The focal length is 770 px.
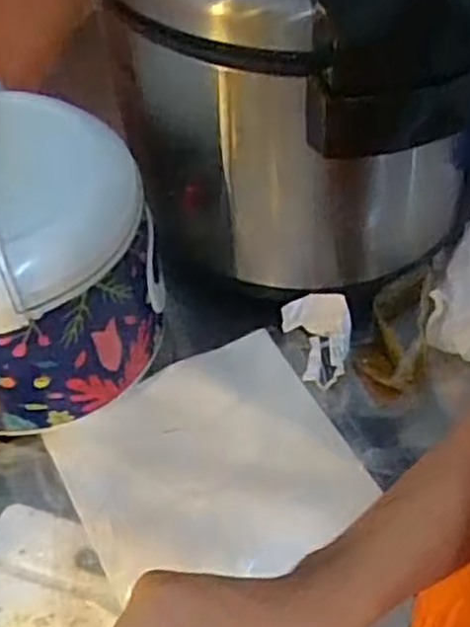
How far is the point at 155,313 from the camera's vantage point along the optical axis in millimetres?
784

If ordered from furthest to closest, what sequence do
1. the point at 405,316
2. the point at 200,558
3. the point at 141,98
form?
the point at 405,316
the point at 141,98
the point at 200,558

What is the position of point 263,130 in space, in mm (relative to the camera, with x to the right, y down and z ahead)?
(27, -160, 698)

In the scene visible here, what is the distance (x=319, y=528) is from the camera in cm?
69.3

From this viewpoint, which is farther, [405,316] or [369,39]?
[405,316]

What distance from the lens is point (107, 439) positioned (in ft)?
2.453

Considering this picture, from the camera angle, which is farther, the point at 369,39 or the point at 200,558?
the point at 200,558

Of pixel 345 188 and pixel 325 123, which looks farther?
pixel 345 188

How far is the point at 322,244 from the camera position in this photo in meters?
0.766

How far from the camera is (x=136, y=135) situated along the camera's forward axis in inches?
30.63

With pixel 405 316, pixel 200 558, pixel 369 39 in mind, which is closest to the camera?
pixel 369 39

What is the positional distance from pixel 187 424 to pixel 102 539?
5.72 inches

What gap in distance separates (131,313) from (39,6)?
0.828m

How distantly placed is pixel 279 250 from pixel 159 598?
0.517 m

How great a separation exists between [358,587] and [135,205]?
0.447 meters

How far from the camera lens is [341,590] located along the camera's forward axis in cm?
33.1

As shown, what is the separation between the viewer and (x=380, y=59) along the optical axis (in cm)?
57.1

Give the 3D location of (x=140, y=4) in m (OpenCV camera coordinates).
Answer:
(-0.070, -0.237, 0.627)

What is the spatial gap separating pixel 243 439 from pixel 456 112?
0.360 m

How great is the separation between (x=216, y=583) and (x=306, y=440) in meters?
0.421

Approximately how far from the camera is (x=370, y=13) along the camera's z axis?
0.555 metres

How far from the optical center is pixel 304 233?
761mm

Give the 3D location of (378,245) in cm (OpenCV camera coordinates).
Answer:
(15.0, -7.0, 79.6)
